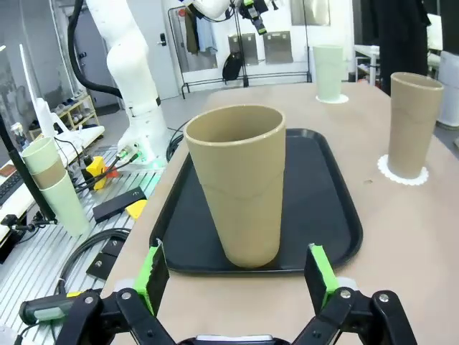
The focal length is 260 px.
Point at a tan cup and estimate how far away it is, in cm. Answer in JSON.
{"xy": [237, 143], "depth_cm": 18.1}
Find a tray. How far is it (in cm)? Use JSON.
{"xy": [319, 213], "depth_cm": 33.0}
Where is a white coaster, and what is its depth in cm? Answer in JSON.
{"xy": [421, 179], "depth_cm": 34.8}
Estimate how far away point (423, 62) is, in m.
1.519
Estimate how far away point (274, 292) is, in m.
0.249
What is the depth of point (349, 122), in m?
0.549
